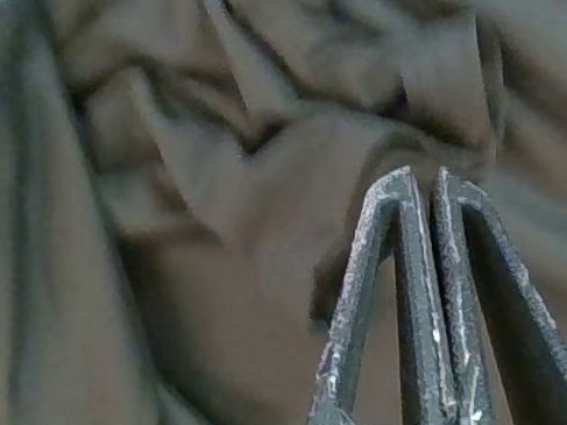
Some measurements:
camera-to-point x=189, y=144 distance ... 0.24m
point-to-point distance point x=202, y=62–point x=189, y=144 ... 0.03m
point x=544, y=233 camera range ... 0.21m
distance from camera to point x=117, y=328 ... 0.26m
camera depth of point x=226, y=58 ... 0.24m
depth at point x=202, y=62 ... 0.24m
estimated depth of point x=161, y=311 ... 0.27m
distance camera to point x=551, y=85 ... 0.21m
